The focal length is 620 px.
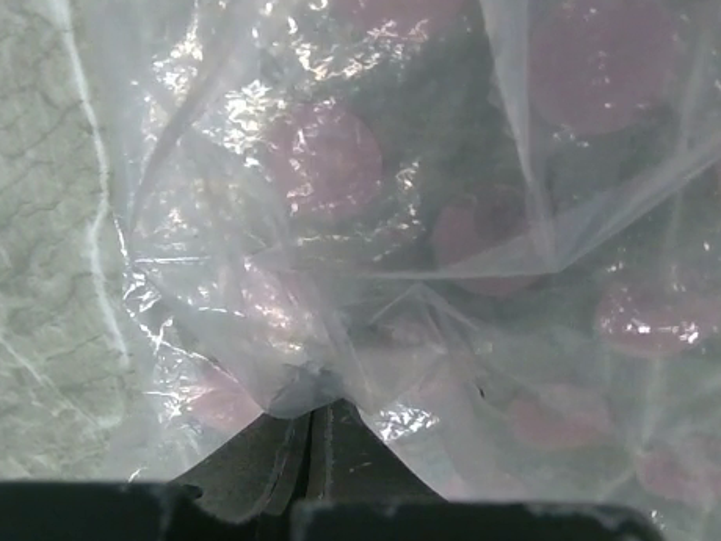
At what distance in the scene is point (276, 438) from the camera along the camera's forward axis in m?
0.096

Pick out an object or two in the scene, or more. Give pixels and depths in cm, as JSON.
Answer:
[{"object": "zip-top bag", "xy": [552, 242], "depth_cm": 13.4}]

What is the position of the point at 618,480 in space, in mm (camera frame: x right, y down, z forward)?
(74, 60, 172)

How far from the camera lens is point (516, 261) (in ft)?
0.453

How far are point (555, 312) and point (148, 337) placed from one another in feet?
0.357

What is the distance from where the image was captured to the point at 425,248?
140 millimetres

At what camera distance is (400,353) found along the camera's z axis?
0.156m

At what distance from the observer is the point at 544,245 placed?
0.135 metres

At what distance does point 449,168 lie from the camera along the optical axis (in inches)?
5.08

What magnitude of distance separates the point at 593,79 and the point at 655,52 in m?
0.011

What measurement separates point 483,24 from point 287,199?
54 millimetres

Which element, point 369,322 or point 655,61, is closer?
point 655,61

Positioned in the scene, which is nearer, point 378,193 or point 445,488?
point 378,193

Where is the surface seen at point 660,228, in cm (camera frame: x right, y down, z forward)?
(6.3, -0.9, 13.0)

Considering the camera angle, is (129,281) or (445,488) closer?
(129,281)

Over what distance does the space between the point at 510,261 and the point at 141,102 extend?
88 millimetres

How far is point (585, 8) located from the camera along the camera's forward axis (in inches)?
4.35

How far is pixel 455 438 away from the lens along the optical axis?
17.0 centimetres
